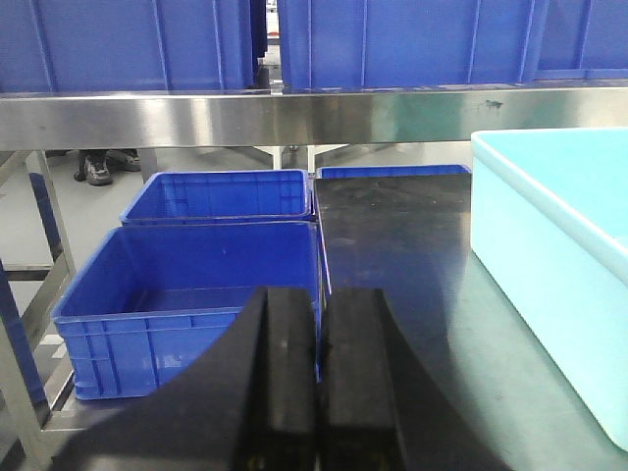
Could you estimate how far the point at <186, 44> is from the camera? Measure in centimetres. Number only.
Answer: 53.9
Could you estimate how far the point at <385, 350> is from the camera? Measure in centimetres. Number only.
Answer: 8.9
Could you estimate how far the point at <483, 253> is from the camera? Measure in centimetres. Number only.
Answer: 40.7
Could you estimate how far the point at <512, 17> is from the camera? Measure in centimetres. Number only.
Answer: 61.2
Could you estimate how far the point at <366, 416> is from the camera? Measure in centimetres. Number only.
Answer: 7.4
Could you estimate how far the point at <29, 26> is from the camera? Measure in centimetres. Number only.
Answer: 54.1
